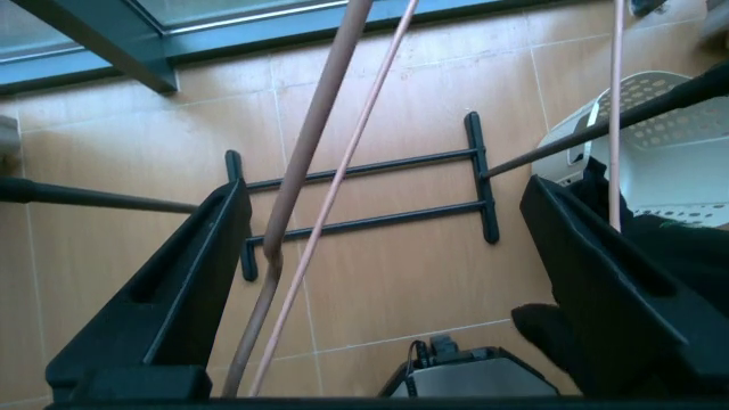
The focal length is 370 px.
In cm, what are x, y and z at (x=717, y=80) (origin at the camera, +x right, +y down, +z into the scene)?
(34.4, -11.9, 35.4)

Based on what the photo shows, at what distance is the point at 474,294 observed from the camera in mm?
1124

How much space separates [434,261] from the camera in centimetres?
113.0

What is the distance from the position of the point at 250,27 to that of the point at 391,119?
49.7cm

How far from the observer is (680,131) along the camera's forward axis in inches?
37.44

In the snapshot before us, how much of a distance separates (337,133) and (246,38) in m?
0.386

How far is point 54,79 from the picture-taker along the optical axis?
3.686ft

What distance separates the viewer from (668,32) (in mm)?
1159

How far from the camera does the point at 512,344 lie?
1117mm

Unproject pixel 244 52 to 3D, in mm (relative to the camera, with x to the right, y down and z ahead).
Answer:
(-357, -474, 1159)

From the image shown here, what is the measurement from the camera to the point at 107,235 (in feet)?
3.718

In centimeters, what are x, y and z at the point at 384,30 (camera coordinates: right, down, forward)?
(7.9, -54.3, 115.5)

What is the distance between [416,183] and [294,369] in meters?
0.668

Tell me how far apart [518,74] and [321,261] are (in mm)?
838

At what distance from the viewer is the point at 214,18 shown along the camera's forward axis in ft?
3.592

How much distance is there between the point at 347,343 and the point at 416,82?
0.822 meters

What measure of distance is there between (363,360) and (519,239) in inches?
23.51

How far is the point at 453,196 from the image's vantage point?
1.134 m
